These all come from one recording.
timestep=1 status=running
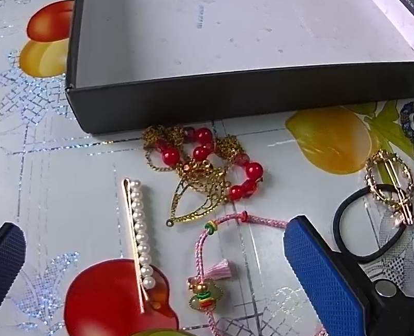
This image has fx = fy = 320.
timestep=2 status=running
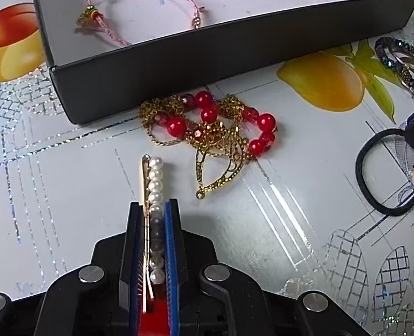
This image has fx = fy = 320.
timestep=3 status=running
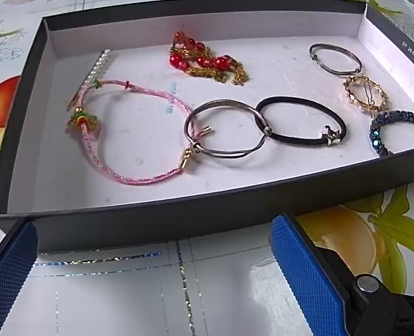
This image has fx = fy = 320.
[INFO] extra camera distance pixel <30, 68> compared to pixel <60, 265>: 3 cm
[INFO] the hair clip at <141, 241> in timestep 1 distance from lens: 15 cm
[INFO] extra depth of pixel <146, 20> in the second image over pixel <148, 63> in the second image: 6 cm
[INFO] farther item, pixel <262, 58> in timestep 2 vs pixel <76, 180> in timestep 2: Pixel <262, 58> in timestep 2
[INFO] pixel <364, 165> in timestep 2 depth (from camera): 16 cm
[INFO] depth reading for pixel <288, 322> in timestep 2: 7 cm
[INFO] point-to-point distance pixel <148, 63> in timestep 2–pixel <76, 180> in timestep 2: 6 cm
